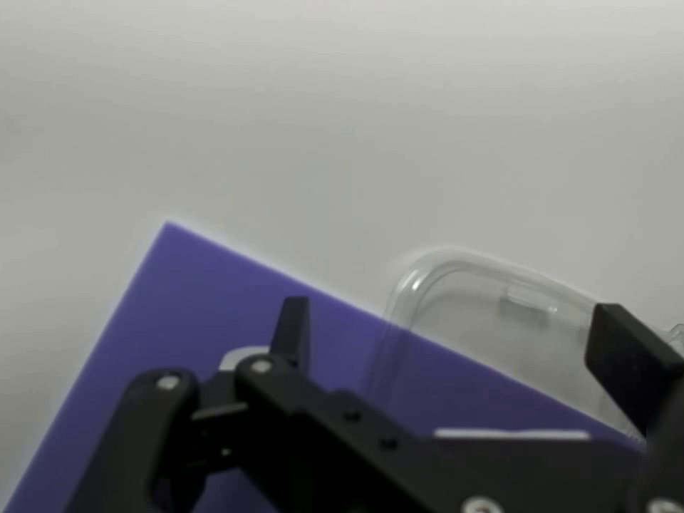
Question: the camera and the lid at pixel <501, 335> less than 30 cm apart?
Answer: yes

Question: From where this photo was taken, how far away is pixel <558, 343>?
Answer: about 22.4 cm

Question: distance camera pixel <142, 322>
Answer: about 15.3 cm

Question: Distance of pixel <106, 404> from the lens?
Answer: about 15.5 cm

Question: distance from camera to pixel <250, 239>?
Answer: about 16.0 cm

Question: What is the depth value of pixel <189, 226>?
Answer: about 15.2 cm

